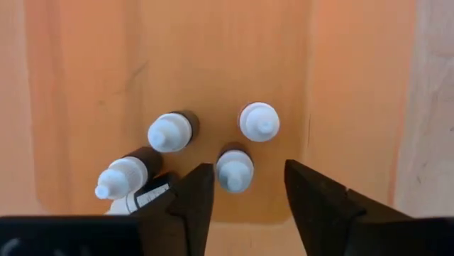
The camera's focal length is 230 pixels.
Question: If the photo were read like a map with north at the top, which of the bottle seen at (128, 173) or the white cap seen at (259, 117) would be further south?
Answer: the bottle

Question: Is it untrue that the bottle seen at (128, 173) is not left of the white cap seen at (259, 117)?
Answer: yes

